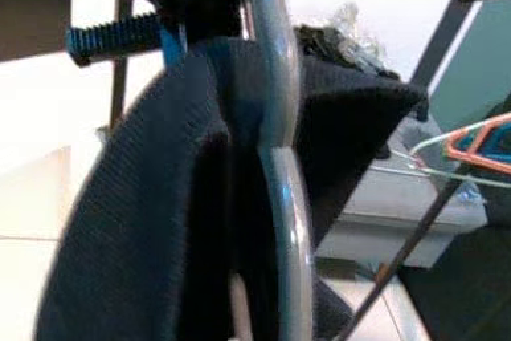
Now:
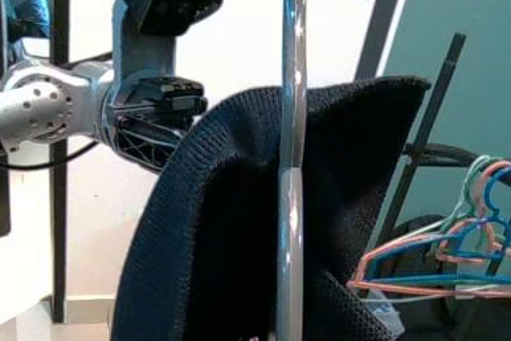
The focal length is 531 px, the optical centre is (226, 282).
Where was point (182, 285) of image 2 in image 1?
on the gripper
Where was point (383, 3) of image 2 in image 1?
out of view
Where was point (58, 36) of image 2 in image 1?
out of view
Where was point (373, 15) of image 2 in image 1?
out of view
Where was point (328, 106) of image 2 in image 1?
on the gripper
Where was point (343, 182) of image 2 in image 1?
on the gripper
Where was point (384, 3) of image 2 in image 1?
out of view
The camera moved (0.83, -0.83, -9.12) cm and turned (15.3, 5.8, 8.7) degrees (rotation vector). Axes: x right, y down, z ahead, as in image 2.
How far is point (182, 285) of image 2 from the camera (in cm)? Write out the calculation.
In image 1: it moves with the camera, so can't triangulate
Depth ≈ 9.6 cm
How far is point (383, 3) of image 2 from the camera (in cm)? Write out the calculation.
In image 1: out of view, so can't triangulate
Depth ≈ 115.6 cm
